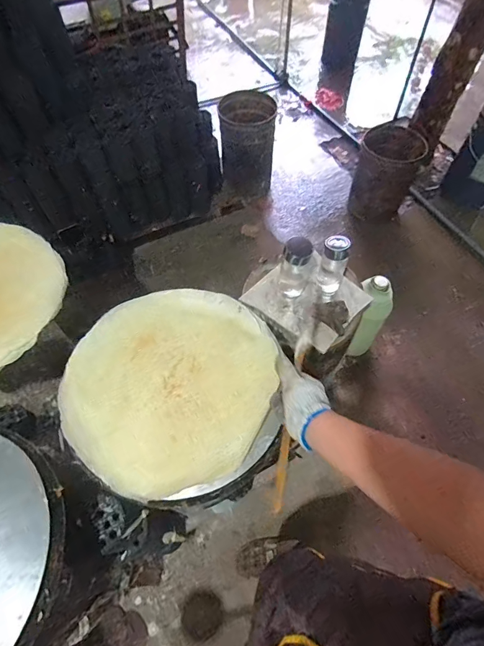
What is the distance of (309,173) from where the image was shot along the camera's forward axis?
2293 mm

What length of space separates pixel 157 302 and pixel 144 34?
2.127 meters

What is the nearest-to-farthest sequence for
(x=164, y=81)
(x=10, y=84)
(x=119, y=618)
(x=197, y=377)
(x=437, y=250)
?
(x=197, y=377) < (x=119, y=618) < (x=10, y=84) < (x=164, y=81) < (x=437, y=250)

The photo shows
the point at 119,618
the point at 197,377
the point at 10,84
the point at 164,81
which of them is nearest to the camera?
the point at 197,377

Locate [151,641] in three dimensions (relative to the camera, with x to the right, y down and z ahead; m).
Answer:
(-0.264, 0.930, 1.082)

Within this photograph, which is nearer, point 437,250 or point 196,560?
point 196,560

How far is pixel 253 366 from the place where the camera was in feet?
2.188

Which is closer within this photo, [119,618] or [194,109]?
[119,618]

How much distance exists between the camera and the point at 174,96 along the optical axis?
1.620m

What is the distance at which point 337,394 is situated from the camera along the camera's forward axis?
1480 millimetres

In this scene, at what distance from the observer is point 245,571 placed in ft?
3.808

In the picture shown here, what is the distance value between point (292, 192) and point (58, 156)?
1.265m

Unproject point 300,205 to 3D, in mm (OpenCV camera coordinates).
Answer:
(338, -681, 2153)

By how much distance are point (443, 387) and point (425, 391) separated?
0.087m

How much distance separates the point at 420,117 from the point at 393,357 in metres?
1.547

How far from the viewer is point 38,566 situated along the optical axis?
51.5cm

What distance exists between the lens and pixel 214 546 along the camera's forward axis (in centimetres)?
122.1

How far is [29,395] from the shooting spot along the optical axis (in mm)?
923

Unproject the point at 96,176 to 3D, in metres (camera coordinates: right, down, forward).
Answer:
(-0.625, -0.630, 1.588)

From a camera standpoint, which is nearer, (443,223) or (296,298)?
(296,298)

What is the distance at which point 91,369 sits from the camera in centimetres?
66.7

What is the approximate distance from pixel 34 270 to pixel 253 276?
0.653m

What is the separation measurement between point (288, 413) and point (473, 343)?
1530 mm
